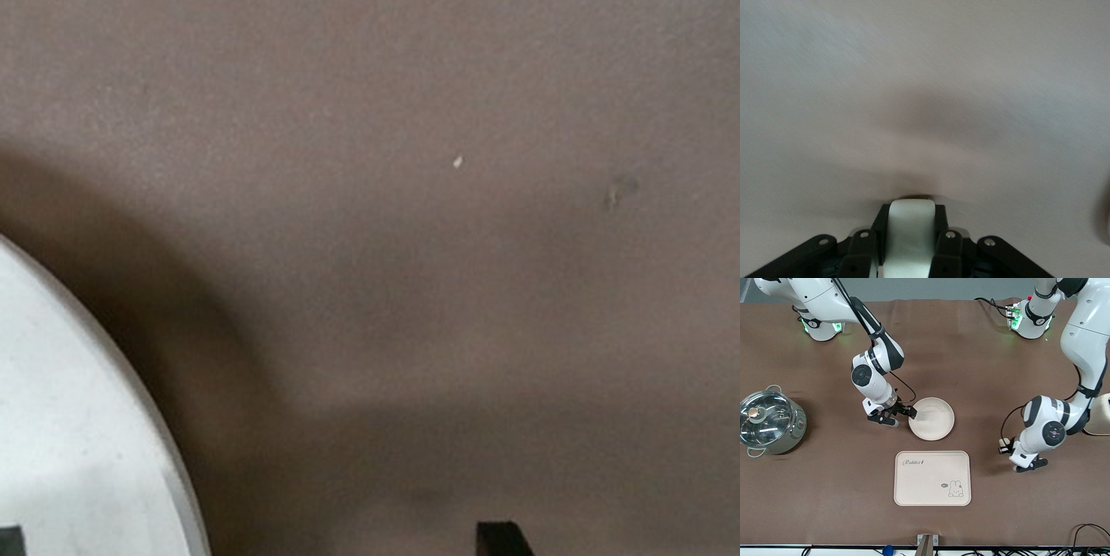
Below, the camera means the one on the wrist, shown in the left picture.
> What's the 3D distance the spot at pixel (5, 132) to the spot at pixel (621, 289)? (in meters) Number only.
0.138
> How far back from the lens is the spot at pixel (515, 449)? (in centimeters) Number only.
17.4
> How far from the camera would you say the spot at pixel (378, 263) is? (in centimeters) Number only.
17.1
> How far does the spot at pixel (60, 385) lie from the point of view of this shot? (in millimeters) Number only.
180
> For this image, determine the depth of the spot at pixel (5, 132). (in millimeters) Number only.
180
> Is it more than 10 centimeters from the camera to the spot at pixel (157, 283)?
Yes
